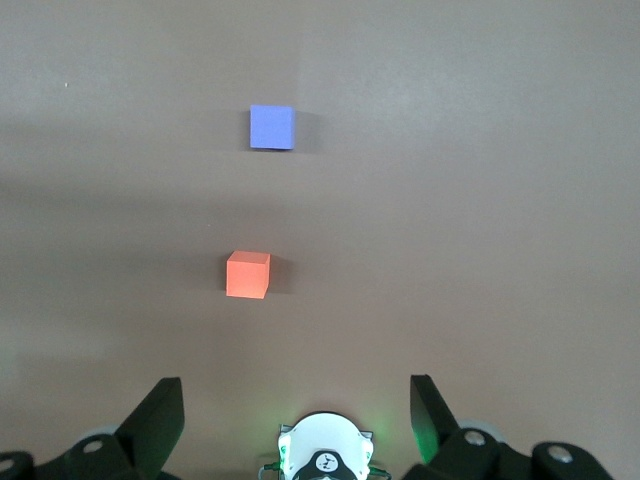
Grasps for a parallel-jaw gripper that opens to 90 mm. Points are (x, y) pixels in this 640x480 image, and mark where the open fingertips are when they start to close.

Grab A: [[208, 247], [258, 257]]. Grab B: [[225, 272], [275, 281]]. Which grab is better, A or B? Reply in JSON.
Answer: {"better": "B", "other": "finger_hits_object"}

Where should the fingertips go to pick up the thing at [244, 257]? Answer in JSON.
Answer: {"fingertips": [[224, 273], [276, 278]]}

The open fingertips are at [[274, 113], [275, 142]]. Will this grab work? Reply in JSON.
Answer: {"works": false, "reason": "too_narrow"}

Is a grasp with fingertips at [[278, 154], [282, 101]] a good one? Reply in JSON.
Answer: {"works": true}

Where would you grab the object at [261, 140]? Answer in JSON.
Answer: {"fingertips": [[248, 126], [301, 129]]}

